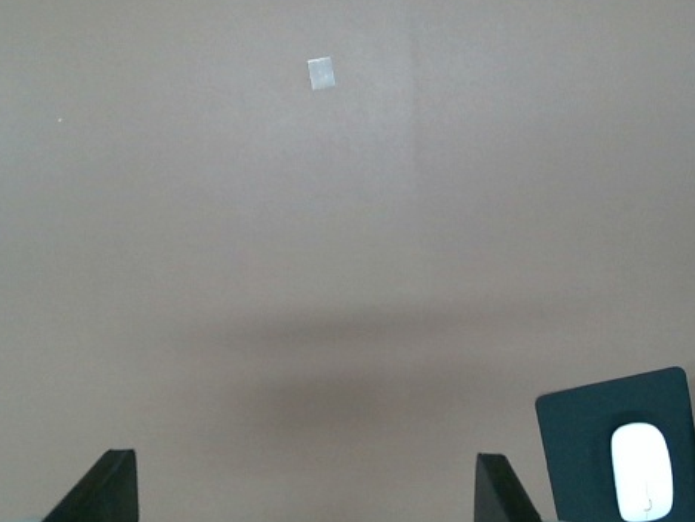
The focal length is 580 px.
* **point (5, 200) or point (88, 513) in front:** point (88, 513)
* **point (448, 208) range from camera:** 59.7 cm
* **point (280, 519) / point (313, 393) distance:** 15.5 cm
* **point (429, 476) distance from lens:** 64.2 cm
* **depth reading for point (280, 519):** 65.5 cm
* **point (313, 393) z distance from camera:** 63.1 cm
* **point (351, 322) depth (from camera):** 61.8 cm
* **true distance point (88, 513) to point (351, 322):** 49.9 cm
